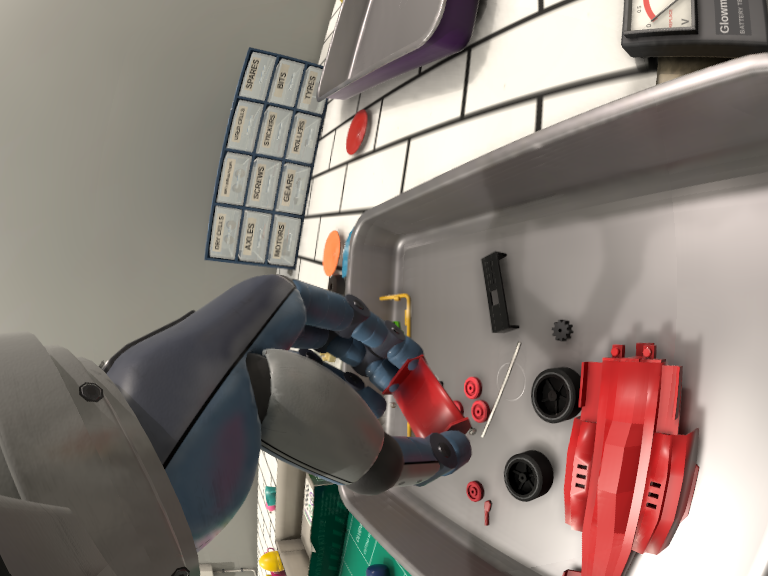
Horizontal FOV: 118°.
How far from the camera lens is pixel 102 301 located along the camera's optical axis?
1.978ft

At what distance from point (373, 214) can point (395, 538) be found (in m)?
0.223

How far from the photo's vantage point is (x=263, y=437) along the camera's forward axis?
74 millimetres

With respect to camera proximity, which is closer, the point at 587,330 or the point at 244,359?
the point at 244,359

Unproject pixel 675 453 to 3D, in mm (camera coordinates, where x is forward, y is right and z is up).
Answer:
(91, 100, -57)

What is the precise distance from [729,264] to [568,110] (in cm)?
11.3

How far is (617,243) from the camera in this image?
0.449 ft

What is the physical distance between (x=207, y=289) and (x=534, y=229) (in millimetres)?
683

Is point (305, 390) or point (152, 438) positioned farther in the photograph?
point (305, 390)

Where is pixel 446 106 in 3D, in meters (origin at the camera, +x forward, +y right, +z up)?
(0.260, 0.048, 0.139)

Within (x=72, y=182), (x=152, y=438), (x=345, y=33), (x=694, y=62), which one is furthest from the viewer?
(x=72, y=182)

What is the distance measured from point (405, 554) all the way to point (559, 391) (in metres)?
0.139

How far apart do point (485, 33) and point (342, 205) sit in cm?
25.9

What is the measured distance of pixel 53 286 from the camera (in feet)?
1.785

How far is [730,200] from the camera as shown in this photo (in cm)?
9.1

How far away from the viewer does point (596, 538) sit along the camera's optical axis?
0.109 metres

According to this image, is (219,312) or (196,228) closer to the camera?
(219,312)

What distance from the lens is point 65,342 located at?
574 mm

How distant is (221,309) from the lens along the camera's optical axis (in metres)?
0.086

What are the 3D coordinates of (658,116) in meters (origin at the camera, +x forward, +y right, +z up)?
(0.092, 0.092, 0.058)

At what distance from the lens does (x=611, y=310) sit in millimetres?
138

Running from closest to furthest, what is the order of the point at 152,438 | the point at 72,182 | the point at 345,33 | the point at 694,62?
the point at 152,438 → the point at 694,62 → the point at 345,33 → the point at 72,182

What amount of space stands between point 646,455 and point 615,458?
0.040 feet
